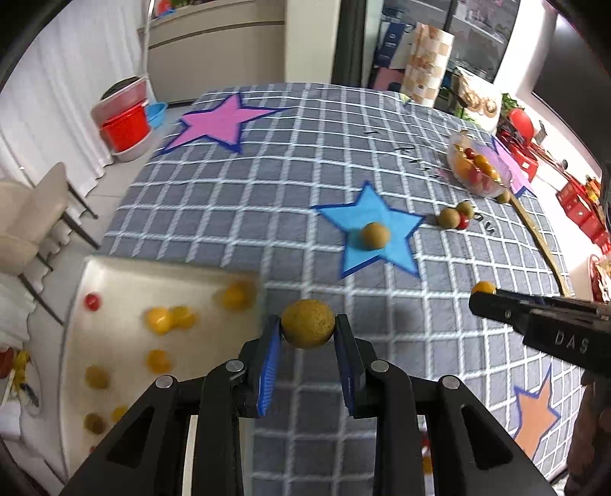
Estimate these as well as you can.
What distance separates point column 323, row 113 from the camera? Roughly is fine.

Its depth is about 14 inches.

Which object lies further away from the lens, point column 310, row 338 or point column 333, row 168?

Probably point column 333, row 168.

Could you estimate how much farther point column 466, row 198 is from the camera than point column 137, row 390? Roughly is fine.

Point column 466, row 198 is farther by 5 inches.

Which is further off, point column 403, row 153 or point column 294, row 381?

Point column 403, row 153 is the farther one.

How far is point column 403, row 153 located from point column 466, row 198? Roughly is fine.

5 inches or so.

